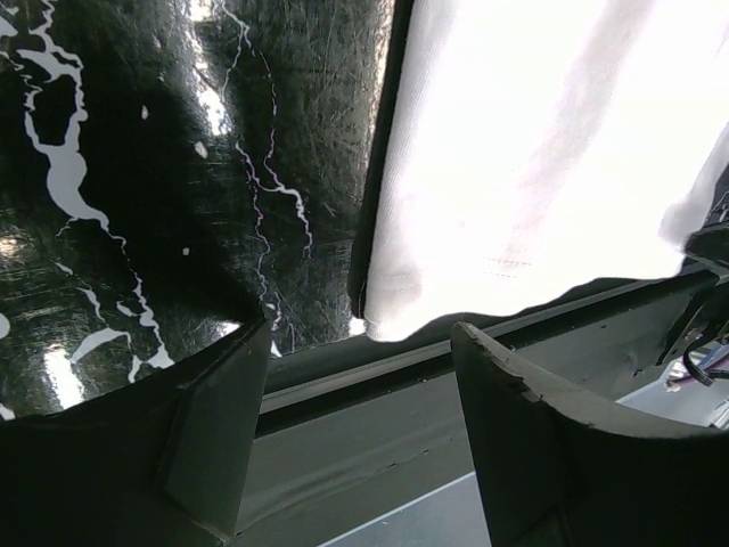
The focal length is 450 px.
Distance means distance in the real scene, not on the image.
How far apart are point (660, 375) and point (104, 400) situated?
0.467 m

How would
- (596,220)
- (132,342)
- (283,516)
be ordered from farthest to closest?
(283,516) → (596,220) → (132,342)

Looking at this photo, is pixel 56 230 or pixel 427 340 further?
pixel 427 340

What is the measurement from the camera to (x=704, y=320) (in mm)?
364

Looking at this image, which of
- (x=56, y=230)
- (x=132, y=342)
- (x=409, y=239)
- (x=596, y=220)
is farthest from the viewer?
(x=596, y=220)

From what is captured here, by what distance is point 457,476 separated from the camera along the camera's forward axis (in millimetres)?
311

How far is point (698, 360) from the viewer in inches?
16.29

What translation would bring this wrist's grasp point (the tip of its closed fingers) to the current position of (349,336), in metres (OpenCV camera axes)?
(-0.005, 0.005, 0.031)

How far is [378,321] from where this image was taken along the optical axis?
0.545 ft

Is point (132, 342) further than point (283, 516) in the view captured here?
No

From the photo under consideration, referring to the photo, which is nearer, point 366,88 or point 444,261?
point 366,88

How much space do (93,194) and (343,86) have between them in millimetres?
70

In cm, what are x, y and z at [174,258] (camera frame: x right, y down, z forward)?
(-5.5, -0.6, 12.6)

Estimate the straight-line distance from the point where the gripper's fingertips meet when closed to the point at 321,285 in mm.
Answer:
23

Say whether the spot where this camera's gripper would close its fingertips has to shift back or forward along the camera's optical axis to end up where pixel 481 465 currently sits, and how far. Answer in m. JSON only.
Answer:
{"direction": "back", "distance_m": 0.031}

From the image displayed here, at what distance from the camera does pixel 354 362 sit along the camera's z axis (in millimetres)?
195

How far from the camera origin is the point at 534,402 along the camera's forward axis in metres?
0.083

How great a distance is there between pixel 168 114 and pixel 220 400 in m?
0.069

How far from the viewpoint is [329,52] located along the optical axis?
11.5 centimetres

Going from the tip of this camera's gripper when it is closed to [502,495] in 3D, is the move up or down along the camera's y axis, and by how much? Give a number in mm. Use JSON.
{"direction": "down", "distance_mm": 30}

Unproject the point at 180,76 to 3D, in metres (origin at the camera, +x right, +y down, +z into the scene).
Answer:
(-0.043, -0.047, 0.102)

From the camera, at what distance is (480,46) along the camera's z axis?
0.416ft

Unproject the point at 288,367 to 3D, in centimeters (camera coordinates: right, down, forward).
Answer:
(-3.1, 3.6, 17.6)

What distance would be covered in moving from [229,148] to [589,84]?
121mm

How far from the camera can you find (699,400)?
0.563 m

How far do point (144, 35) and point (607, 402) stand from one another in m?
0.122

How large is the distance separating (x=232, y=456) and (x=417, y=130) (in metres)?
0.105
